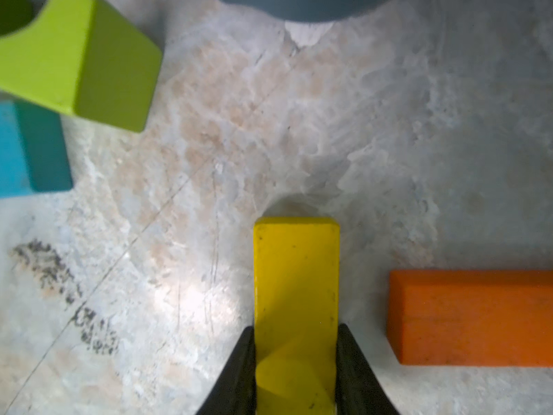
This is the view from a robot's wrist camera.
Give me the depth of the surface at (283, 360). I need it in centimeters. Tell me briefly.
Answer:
The depth of the surface at (283, 360) is 8.1 centimetres.
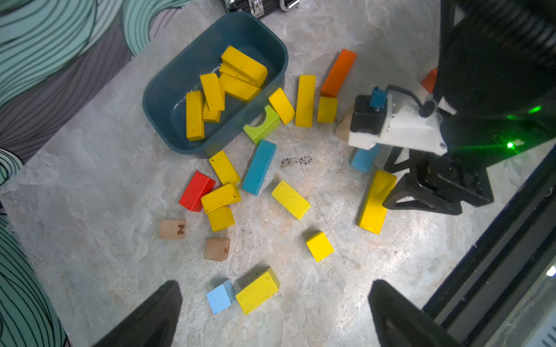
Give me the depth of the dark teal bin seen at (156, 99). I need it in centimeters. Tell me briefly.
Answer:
The depth of the dark teal bin seen at (156, 99) is 34.6 centimetres.
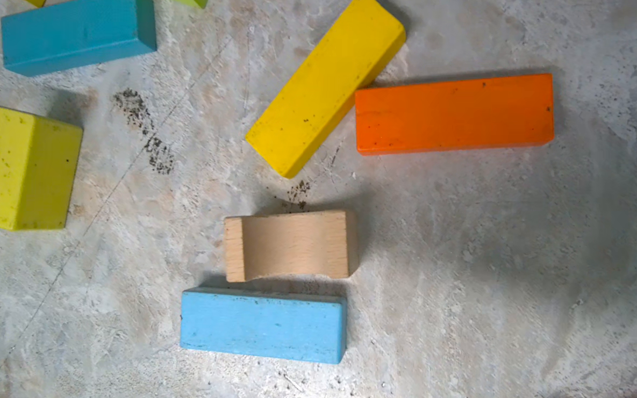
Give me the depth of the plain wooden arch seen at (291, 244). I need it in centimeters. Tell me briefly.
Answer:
The depth of the plain wooden arch seen at (291, 244) is 18.7 centimetres.
